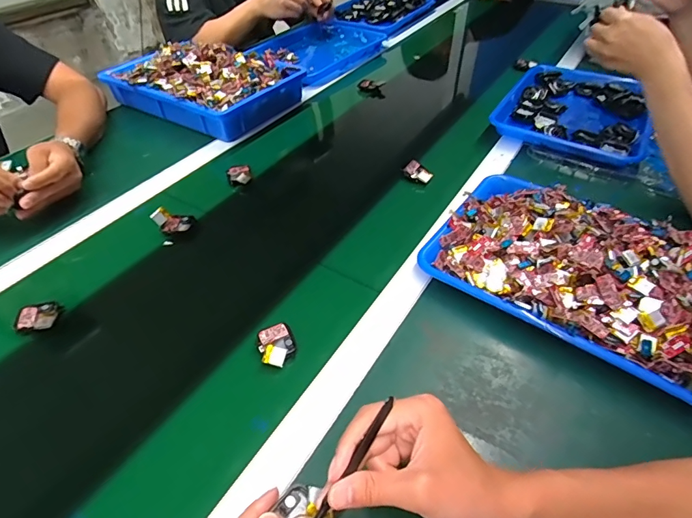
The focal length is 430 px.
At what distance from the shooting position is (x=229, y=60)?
34.45 inches

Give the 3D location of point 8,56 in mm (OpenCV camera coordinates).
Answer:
(-610, -365, 776)

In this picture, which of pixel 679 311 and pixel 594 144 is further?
pixel 594 144

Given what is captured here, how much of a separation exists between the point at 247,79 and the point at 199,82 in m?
0.100

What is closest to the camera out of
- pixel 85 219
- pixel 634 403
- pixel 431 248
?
pixel 634 403

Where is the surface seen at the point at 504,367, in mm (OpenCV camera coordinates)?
(164, 113, 447)

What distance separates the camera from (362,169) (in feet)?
7.333

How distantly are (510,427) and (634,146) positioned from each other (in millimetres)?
597

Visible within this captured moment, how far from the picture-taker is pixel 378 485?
29.3 centimetres

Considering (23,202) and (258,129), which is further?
(258,129)

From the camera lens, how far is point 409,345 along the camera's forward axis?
1.526 feet

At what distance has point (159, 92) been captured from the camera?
2.608 feet

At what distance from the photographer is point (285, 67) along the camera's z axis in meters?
0.854

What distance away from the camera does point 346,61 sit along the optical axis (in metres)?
1.008

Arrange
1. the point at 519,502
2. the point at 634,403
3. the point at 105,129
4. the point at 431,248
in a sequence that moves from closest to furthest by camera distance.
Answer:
the point at 519,502 < the point at 634,403 < the point at 431,248 < the point at 105,129

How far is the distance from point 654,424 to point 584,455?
7.7 centimetres

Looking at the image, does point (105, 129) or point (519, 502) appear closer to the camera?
point (519, 502)

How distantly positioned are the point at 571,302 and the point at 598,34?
0.425 metres

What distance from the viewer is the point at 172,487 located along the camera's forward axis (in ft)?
1.242

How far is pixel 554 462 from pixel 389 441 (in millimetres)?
169

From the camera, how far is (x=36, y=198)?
58.4 cm

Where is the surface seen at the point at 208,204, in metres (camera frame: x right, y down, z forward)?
(-0.211, -0.084, 0.660)

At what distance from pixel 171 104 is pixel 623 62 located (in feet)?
2.447
